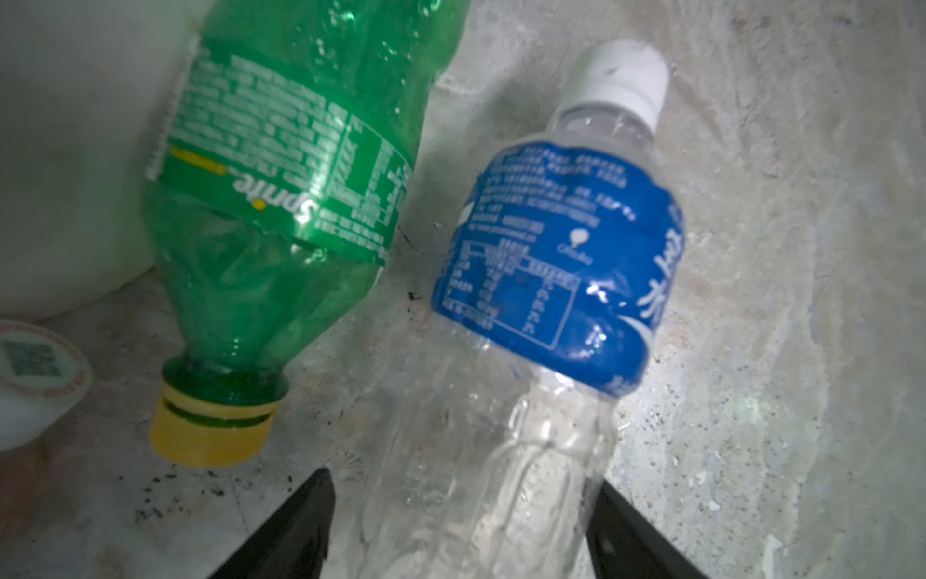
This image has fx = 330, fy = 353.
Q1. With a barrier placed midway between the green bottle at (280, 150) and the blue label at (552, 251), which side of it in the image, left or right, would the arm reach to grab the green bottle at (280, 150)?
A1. left

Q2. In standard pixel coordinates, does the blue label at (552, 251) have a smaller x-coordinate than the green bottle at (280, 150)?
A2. no

